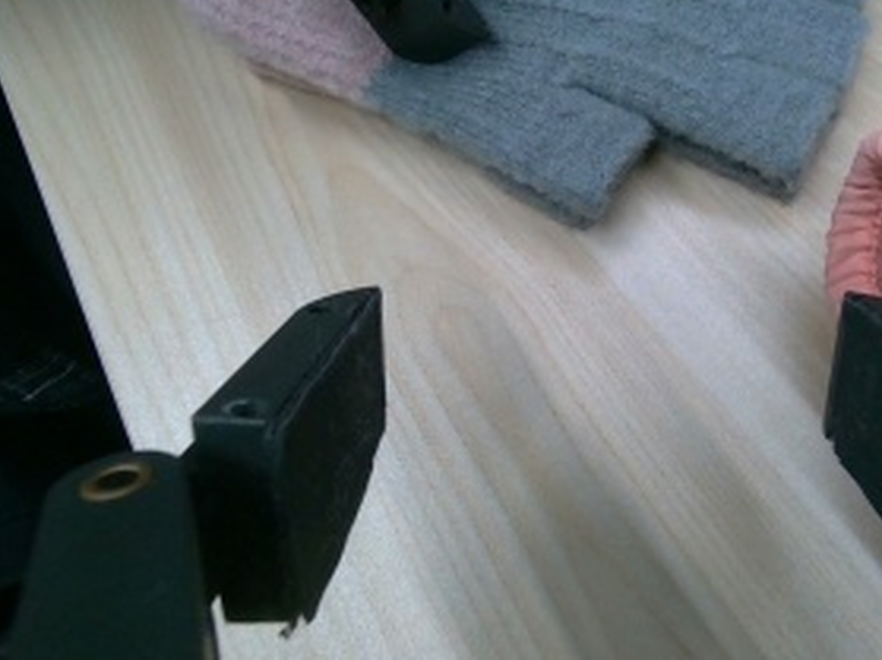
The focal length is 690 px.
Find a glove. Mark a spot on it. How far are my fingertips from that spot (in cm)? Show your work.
Where the fingertips would meet: at (594, 320), depth ≈ 11.2 cm
Glove: at (671, 7), depth ≈ 17.2 cm
Forward = object depth - fingertip depth = 17.2 - 11.2 = 6.0 cm
Right of the fingertips ≈ 2.4 cm
Down from the fingertips ≈ -7.5 cm
Straight-line distance = sqrt(forward^2 + right^2 + down^2) = sqrt(6.0^2 + 2.4^2 + (-7.5)^2) = 9.9 cm
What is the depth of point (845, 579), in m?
0.121
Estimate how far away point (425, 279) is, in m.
0.157
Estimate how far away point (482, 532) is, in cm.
13.1
